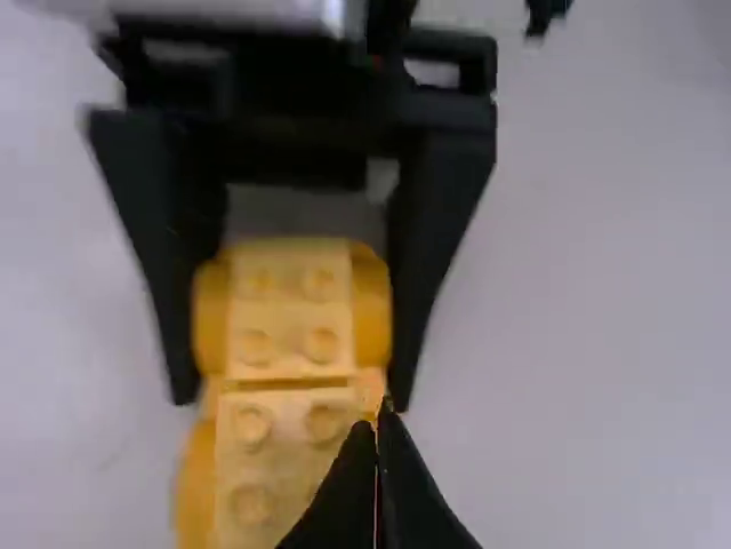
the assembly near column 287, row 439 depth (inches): 4.2
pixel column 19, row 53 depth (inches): 8.1
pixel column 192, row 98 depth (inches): 4.6
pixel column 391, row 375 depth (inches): 5.2
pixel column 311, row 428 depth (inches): 4.3
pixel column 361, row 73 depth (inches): 4.3
